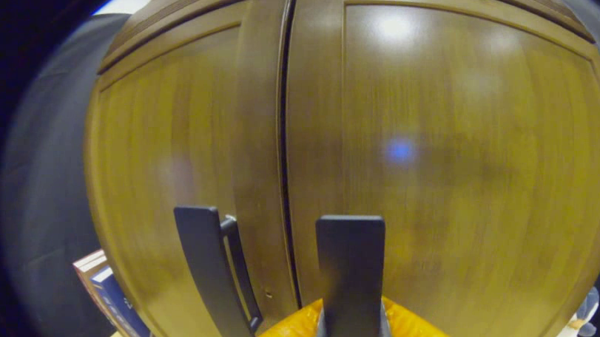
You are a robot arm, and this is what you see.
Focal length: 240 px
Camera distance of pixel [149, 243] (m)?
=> About 0.179 m
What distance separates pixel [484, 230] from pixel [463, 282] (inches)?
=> About 1.8 in
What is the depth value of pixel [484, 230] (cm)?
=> About 10.6 cm
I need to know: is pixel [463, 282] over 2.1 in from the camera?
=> Yes
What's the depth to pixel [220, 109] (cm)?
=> About 14.1 cm
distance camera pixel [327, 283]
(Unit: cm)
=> About 10.3 cm
